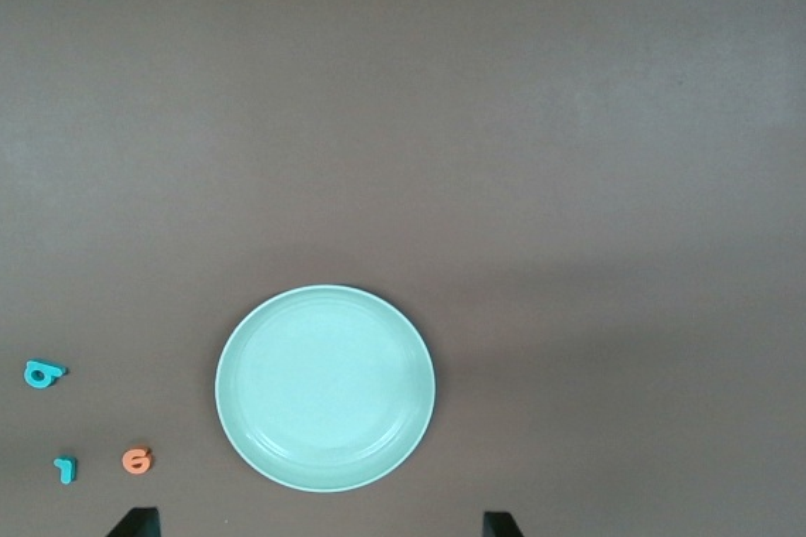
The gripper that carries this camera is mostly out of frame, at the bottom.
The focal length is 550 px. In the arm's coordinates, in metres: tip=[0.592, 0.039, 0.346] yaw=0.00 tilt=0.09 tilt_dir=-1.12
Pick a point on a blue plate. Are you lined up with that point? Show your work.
Blue plate: pixel (325, 378)
Spot straight below the gripper: (331, 315)
Error right in the image ≈ -0.007 m
Error up in the image ≈ -0.060 m
Image right, in the arm's axes = (cos(yaw), sin(yaw)) = (cos(0.00), sin(0.00)) = (1.000, 0.000)
Image up, in the arm's axes = (-sin(yaw), cos(yaw)) = (0.000, 1.000)
Move = error right × image right + error up × image up = -0.007 × (1.000, 0.000) + (-0.060) × (0.000, 1.000) = (-0.007, -0.060) m
Goal = tip + move = (0.592, 0.039) + (-0.007, -0.060) = (0.585, -0.021) m
Distance to move = √((-0.007)² + (-0.060)²) = 0.060 m
Lined up (within 0.02 m)? 0.060 ≥ 0.02, so no
